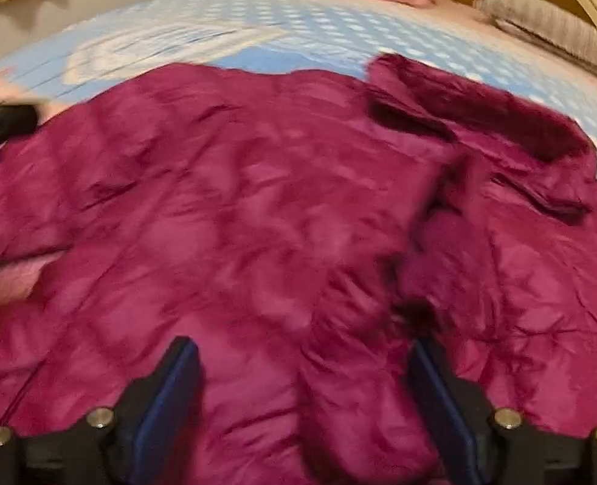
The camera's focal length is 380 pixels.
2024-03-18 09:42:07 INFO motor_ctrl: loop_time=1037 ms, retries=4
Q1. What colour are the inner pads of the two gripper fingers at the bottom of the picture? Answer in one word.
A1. Blue

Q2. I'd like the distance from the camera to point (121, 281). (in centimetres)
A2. 14.7

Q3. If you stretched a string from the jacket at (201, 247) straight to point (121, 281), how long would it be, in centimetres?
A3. 4.0

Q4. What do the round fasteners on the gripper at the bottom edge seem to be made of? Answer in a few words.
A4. Shiny metal

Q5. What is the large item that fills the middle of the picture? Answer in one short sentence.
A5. It is a quilted, puffy jacket.

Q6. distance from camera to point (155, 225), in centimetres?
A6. 16.7

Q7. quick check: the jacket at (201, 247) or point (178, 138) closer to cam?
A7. jacket at (201, 247)

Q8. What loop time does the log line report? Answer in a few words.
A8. 1037 ms

